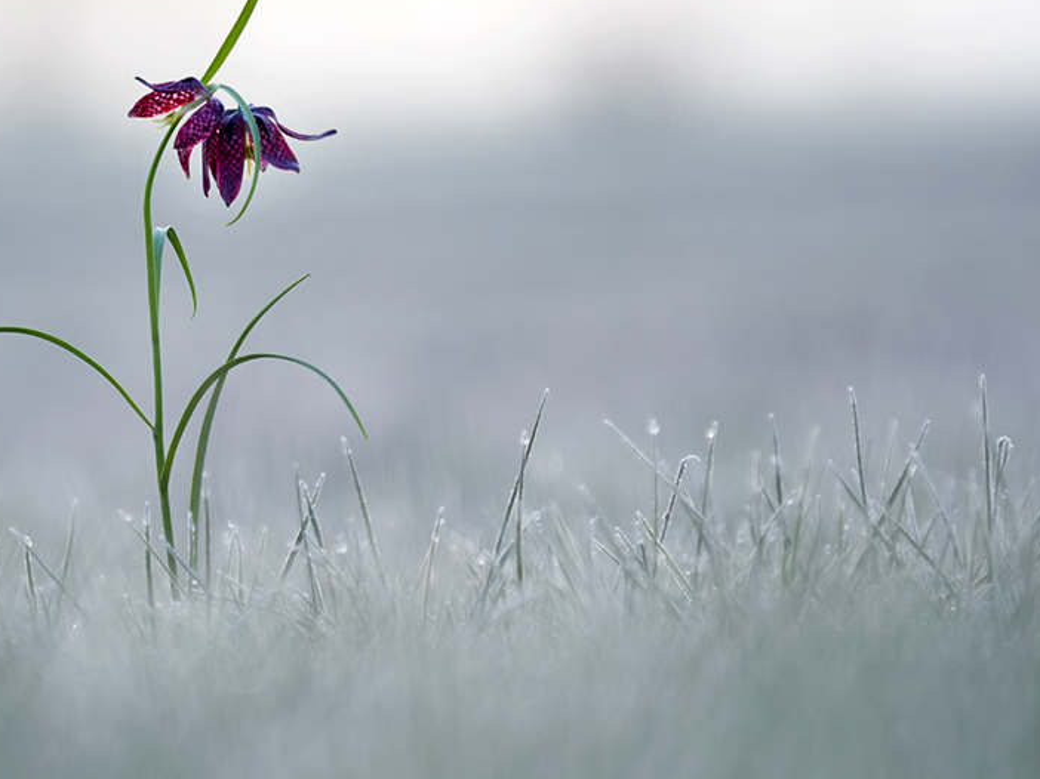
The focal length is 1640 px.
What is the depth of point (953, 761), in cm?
44.7
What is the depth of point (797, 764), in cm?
44.6
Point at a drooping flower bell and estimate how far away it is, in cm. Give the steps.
Position in the image: (220, 134)
Edge pixels: (141, 98), (298, 169)
Size in pixels = sqrt((298 - 141)^2 + (169 - 98)^2) = 172 px
Actual size ≈ 6.1 cm
Distance from the camera = focal length * actual size / size in pixels = 1640 * 6.1 / 172 = 58.2 cm
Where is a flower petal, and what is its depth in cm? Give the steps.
Position in the image: (227, 156)
Edge pixels: (222, 203), (231, 110)
Size in pixels = sqrt((231 - 222)^2 + (203 - 110)^2) = 93 px
Actual size ≈ 3.3 cm
Distance from the camera = focal length * actual size / size in pixels = 1640 * 3.3 / 93 = 58.2 cm
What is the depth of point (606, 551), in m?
0.58
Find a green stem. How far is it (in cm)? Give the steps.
Position in the image: (157, 379)
Edge pixels: (166, 131), (175, 575)
Size in pixels = sqrt((175 - 166)^2 + (575 - 131)^2) = 444 px
Actual size ≈ 15.9 cm
Distance from the camera = focal length * actual size / size in pixels = 1640 * 15.9 / 444 = 58.7 cm
